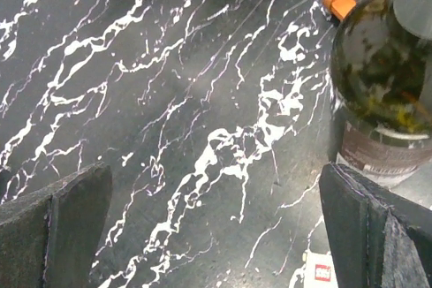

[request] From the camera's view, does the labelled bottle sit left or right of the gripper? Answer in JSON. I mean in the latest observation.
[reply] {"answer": "right"}
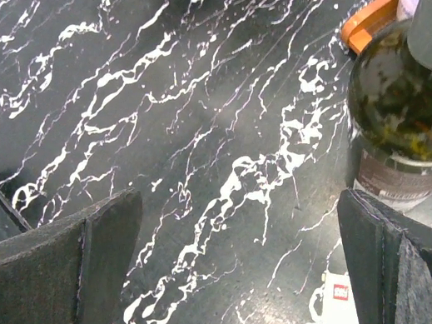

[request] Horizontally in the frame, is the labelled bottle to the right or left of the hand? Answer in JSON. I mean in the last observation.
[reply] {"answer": "right"}
